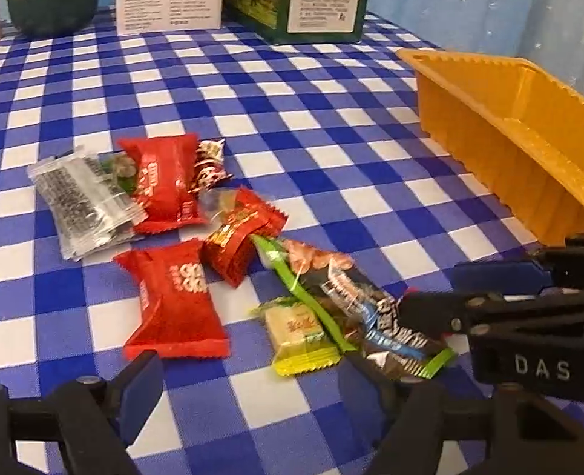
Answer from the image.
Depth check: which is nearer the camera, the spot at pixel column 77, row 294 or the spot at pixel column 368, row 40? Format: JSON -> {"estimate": "spot at pixel column 77, row 294"}
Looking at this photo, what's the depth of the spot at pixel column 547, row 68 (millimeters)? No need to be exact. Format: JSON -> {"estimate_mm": 941}
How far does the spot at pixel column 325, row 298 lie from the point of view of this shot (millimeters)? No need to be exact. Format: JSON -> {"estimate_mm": 210}
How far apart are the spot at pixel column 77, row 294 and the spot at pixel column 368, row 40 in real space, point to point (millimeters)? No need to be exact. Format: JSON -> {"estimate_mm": 518}
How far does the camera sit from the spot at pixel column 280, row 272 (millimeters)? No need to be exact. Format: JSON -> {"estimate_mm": 218}
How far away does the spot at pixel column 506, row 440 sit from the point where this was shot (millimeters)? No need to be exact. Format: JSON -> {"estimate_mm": 69}
